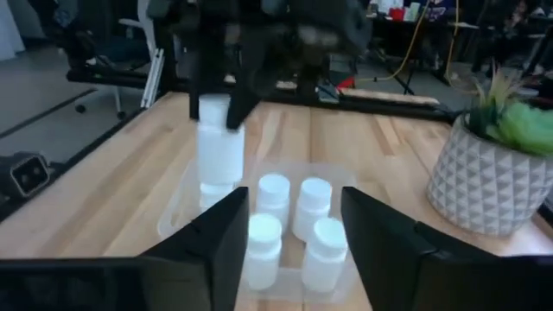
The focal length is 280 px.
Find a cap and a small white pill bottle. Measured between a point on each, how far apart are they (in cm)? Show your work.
Cap: at (315, 191), depth ≈ 31.4 cm
Small white pill bottle: at (273, 185), depth ≈ 31.7 cm
Gap in the image plane ≈ 4.8 cm
Depth gap = 31.7 − 31.4 = 0.3 cm
Straight-line distance = √(gap in the image plane² + depth gap²) = √(4.8² + 0.3²) = 4.8 cm
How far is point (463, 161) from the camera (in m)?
0.366
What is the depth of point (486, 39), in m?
3.885
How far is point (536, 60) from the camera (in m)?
3.555
